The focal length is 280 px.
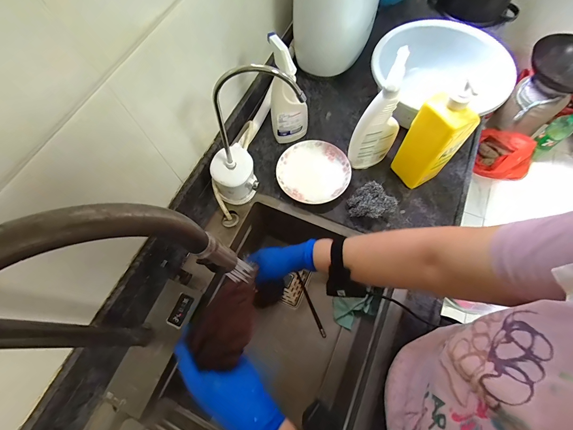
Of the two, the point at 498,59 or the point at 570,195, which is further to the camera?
the point at 570,195

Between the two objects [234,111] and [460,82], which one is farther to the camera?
[460,82]

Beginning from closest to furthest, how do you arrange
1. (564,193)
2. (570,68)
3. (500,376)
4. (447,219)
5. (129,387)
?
(500,376)
(129,387)
(447,219)
(570,68)
(564,193)

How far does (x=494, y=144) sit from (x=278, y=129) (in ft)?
4.57

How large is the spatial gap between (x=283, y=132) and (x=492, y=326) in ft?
1.87

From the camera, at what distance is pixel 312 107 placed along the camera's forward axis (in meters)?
0.77

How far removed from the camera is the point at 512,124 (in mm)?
1438

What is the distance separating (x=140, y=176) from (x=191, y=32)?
0.26 m

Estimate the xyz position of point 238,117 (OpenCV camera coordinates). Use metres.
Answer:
(-0.122, -0.249, 0.712)

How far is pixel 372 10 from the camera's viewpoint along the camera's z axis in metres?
0.71

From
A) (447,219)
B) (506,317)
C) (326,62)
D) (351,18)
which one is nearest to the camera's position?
(506,317)

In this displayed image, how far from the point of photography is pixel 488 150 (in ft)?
4.88

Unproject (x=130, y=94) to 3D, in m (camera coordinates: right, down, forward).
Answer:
(-0.237, -0.184, 0.425)

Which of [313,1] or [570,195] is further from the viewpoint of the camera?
[570,195]

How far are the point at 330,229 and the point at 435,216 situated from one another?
236 millimetres

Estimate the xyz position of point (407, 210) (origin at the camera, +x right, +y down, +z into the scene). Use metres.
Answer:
(0.276, -0.010, 0.639)

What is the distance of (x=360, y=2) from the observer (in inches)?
26.45

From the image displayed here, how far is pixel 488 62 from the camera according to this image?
69.0cm

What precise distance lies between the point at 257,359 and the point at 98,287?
0.40 metres

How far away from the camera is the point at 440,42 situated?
712 mm

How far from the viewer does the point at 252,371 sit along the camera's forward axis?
37.1cm

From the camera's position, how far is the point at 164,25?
0.43 meters

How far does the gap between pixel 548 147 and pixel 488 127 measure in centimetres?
27.7
